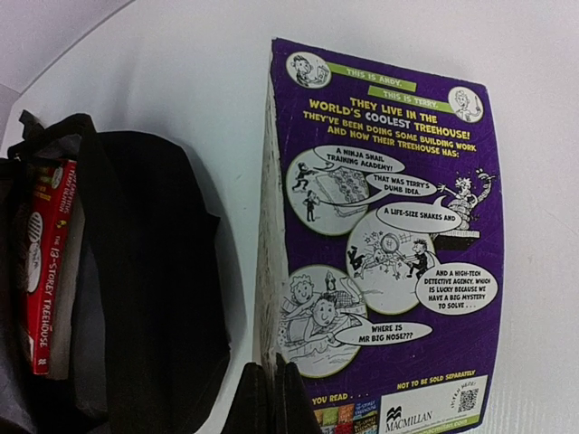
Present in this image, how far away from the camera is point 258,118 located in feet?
0.74

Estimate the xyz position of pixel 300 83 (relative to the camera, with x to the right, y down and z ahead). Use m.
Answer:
(0.008, -0.062, 0.136)

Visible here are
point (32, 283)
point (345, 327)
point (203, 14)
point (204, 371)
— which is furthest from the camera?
point (203, 14)

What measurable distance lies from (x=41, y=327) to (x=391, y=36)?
0.37m

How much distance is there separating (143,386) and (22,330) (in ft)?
0.60

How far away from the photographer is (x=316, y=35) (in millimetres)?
222

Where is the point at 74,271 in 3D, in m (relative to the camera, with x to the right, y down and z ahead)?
(-0.186, 0.048, 0.233)

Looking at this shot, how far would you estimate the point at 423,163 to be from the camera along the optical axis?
0.14 m

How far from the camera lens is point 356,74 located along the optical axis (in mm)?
142

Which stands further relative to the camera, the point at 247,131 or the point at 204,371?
the point at 247,131

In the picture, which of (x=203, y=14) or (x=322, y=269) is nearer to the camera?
(x=322, y=269)

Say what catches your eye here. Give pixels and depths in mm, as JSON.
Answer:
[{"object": "student bag", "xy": [154, 271], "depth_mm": 149}]

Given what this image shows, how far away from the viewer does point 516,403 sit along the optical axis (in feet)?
0.42

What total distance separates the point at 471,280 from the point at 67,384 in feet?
1.15

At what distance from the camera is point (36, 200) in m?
0.22

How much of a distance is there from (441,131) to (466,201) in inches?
1.48

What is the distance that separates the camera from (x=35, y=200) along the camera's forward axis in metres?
0.22

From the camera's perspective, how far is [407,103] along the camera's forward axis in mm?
143
